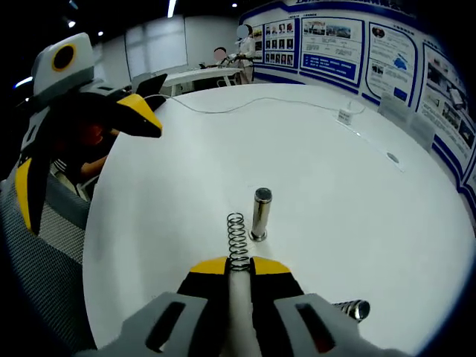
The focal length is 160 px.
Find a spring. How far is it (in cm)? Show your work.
Position in the image: (235, 221)
Opposite edges: (228, 242), (246, 240)
Apparent size = sqrt((246 - 228)^2 + (242 - 240)^2) = 18 px
True size: about 1.6 cm
Depth = focal length * true size / apparent size = 160 * 1.6 / 18 = 14.2 cm
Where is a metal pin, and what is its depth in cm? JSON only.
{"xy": [263, 196], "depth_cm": 9.5}
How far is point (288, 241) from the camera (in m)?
0.13
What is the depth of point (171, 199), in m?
0.17
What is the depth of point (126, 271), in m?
0.10
